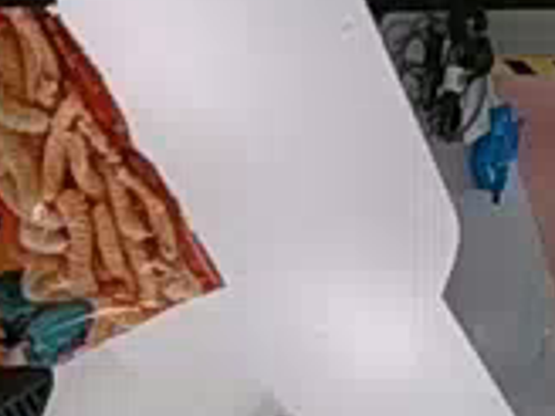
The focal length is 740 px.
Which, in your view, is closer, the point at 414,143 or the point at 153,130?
the point at 153,130

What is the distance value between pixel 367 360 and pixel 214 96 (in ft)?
0.982

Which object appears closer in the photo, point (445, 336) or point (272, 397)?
point (272, 397)

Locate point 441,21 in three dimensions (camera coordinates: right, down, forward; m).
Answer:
(0.536, -0.607, 2.345)

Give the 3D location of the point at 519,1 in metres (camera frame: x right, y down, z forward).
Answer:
(0.504, -0.430, 1.486)

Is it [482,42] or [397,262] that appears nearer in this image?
[397,262]

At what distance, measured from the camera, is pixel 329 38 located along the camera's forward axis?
51.8 cm

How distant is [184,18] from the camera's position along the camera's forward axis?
40.2cm

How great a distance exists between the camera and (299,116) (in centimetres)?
50.0

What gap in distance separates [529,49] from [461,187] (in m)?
0.556

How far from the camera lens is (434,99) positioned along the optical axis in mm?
2348

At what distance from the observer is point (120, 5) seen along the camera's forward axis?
366 mm

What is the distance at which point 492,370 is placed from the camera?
3.275m

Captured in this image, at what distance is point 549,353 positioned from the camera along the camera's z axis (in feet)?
13.391

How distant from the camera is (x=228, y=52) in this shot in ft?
1.427

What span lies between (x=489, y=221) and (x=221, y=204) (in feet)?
8.908

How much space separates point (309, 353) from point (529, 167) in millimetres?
3051

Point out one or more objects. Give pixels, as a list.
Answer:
- orange bag [89, 191]
